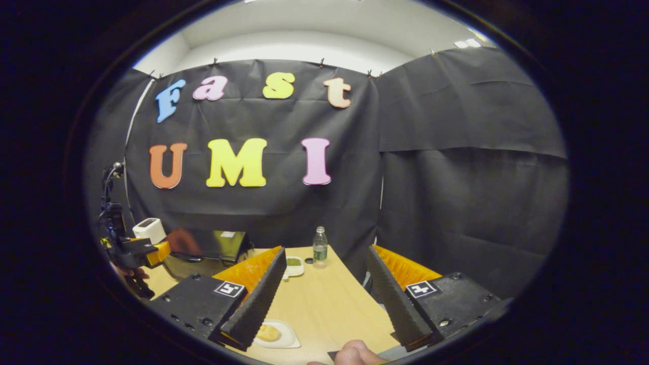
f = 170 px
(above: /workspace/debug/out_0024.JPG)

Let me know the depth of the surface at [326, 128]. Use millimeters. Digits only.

963

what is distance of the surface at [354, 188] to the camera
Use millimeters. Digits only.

1037

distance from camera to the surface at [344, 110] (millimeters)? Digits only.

992

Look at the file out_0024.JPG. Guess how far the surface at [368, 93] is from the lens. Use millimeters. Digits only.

1027

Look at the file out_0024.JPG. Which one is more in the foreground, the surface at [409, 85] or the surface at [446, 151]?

surface at [446, 151]

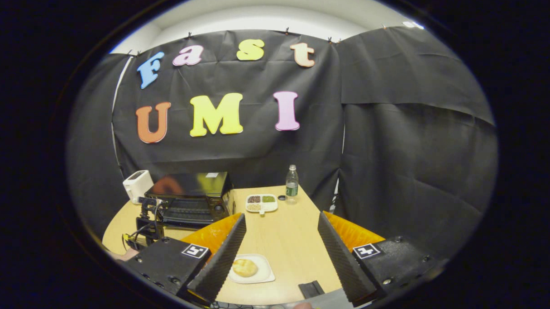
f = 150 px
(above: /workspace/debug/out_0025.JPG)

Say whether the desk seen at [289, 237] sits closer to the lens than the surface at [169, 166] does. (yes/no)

yes

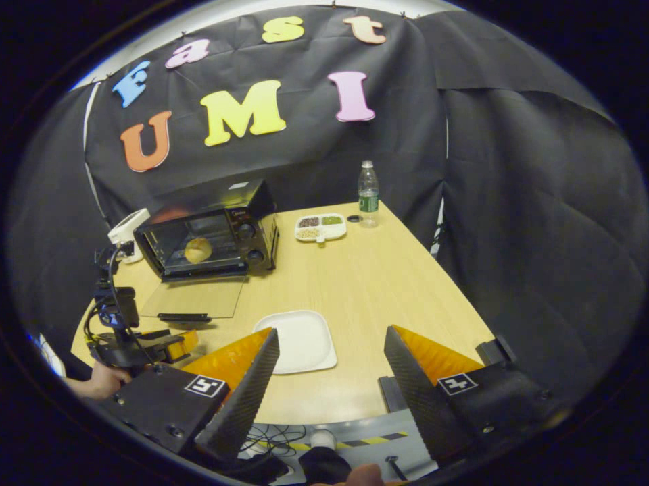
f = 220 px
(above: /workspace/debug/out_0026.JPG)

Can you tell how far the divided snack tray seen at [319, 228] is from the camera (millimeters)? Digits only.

651

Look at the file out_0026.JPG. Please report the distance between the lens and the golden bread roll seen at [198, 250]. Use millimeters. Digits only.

507

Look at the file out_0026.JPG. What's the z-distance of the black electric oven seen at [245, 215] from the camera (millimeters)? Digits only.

437

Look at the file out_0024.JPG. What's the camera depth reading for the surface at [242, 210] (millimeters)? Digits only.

834

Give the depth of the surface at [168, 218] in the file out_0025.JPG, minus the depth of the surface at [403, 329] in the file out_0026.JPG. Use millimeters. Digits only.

311

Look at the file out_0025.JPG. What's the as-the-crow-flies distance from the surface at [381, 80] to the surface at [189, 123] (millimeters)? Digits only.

1278

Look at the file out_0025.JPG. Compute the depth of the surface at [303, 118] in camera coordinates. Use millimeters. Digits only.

984

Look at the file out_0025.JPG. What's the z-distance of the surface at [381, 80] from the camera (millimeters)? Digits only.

596

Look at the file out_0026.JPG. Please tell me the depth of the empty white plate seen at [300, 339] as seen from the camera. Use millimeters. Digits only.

347

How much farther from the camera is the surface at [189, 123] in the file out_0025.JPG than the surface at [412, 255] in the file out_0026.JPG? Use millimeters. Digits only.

319

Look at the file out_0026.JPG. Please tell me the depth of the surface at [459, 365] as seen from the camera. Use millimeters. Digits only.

78

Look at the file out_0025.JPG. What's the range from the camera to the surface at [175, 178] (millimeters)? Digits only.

553

